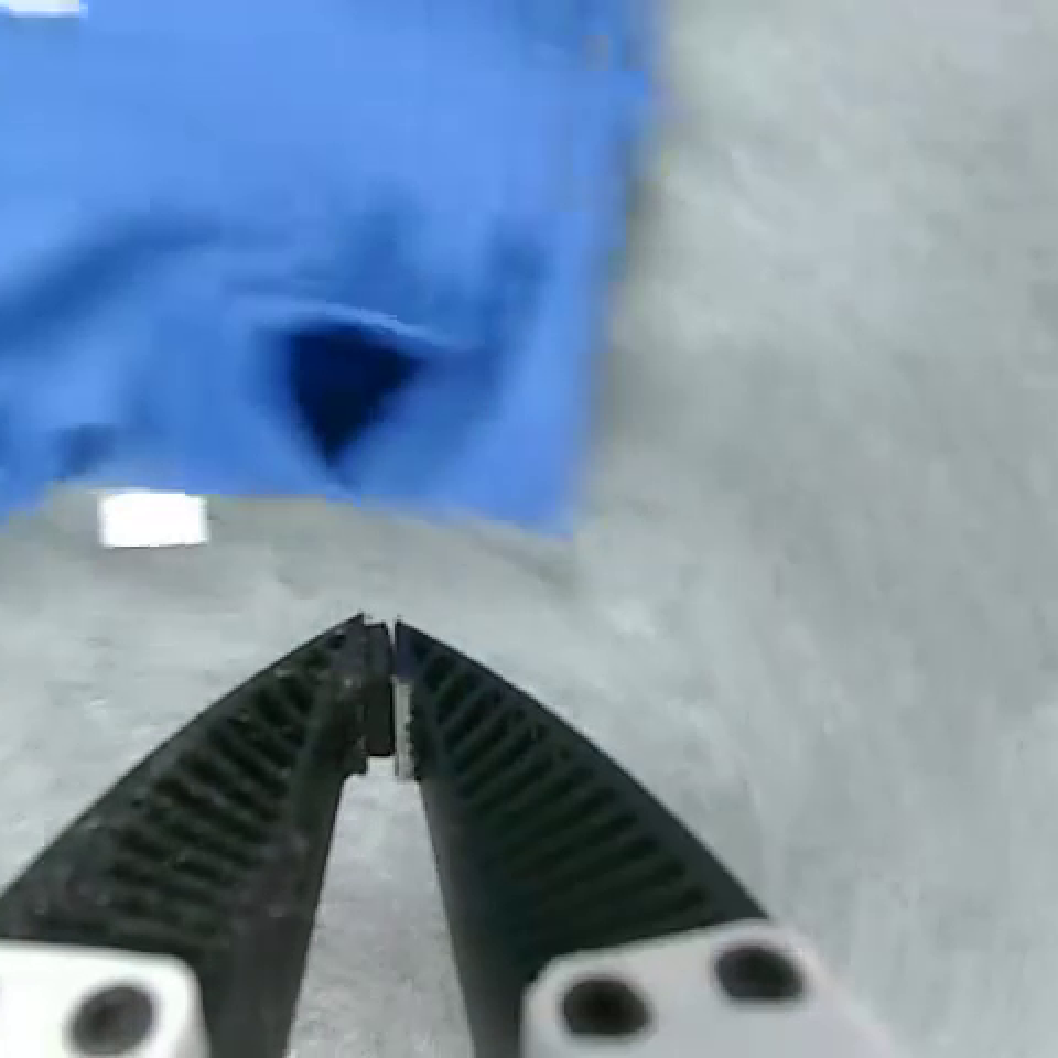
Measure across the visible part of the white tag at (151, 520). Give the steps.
Real span ≈ 2.1 cm
Edges: (100, 520), (206, 520)
Span in the image = 206 - 100 = 106 px
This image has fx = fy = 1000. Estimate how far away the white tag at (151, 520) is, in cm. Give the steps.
Distance from the camera = focal length × real span / span in the image = 1000 × 2.1 / 106 = 19.8 cm
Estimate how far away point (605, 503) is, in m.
0.226
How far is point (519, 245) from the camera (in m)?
0.207
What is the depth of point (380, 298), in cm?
20.5
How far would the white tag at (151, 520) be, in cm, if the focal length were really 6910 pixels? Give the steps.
Distance from the camera = focal length × real span / span in the image = 6910 × 2.1 / 106 = 136.9 cm
